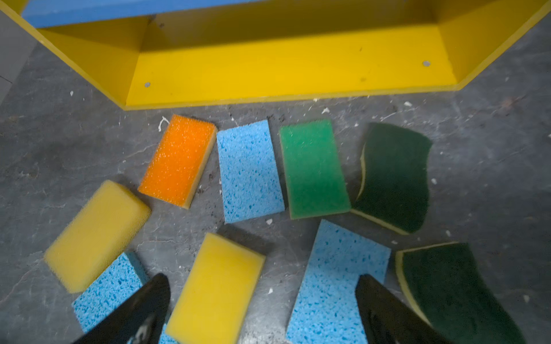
[request] If the wrist rolled 180 degrees so the camera is upside down, would the light blue sponge at (251, 188) show up to the right or left of the thick yellow foam sponge at (94, 239)? Answer in JSON.
[reply] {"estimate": "left"}
[request] Suppose the image is cut down the middle and the two halves trade places. Would the orange sponge at (176, 166) then sit in the left-hand half? Answer in JSON.
[reply] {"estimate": "no"}
[request] Suppose a fan blew on the thick yellow foam sponge at (94, 239) from the side that faces away from the centre of the picture. Which way would it get pushed, left or right? Answer in JSON.
[reply] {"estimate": "right"}
